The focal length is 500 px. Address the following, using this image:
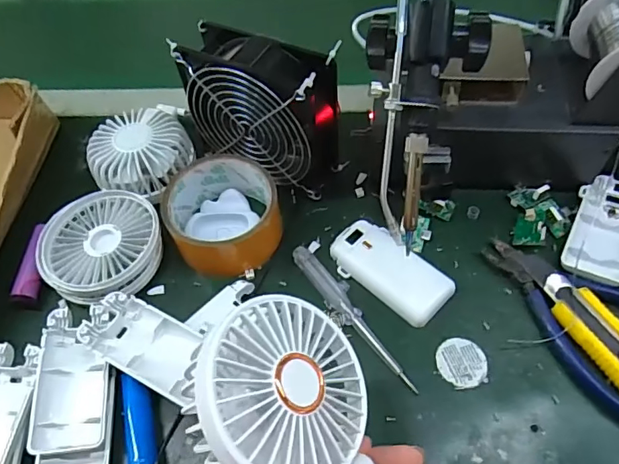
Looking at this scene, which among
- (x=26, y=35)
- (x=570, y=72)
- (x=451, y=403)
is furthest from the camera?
(x=26, y=35)

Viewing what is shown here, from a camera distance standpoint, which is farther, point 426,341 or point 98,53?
point 98,53

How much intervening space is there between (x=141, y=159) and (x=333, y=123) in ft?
0.525

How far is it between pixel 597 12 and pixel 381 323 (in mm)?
265

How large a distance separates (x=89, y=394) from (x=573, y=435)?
1.029 ft

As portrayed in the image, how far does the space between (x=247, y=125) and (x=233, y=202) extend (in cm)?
6.9

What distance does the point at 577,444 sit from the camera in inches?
12.08

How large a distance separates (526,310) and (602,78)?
0.536ft

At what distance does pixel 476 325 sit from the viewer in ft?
1.160

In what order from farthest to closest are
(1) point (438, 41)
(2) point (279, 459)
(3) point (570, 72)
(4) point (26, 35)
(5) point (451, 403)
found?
(4) point (26, 35) > (3) point (570, 72) > (5) point (451, 403) > (1) point (438, 41) > (2) point (279, 459)

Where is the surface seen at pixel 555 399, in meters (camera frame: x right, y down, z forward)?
(0.159, 0.109, 0.322)

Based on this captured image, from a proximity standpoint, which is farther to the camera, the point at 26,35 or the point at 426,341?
the point at 26,35

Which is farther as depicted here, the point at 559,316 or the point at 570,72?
the point at 570,72

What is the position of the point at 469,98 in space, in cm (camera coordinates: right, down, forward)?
(12.1, -10.0, 37.5)

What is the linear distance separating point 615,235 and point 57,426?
16.10 inches

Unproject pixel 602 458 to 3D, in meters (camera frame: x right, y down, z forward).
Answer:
(0.177, 0.137, 0.301)

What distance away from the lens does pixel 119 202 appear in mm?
400

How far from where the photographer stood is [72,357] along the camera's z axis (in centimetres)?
34.4

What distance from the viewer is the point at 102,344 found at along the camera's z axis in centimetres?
33.2

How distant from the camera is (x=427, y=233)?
0.390m

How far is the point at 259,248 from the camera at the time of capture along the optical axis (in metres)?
0.392

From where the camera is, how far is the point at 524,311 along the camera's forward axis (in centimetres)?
35.7

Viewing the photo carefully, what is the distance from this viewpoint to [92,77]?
1005 millimetres
